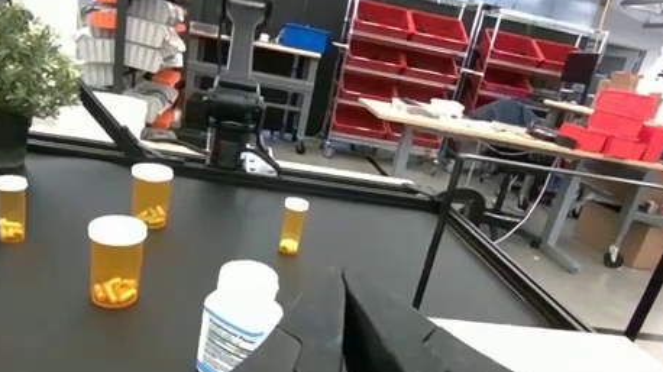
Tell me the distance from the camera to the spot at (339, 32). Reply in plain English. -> The camera depth at the spot at (339, 32) is 446.0 cm.
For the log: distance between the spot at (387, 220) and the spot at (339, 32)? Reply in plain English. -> The vector from the spot at (387, 220) to the spot at (339, 32) has a length of 402.3 cm.
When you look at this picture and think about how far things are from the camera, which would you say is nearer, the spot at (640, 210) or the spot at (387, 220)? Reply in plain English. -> Between the spot at (640, 210) and the spot at (387, 220), the one more in the foreground is the spot at (387, 220).
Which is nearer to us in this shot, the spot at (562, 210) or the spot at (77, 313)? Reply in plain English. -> In the depth comparison of the spot at (562, 210) and the spot at (77, 313), the closer one is the spot at (77, 313).
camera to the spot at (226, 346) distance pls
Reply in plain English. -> The camera sees the spot at (226, 346) at a depth of 30.1 cm.
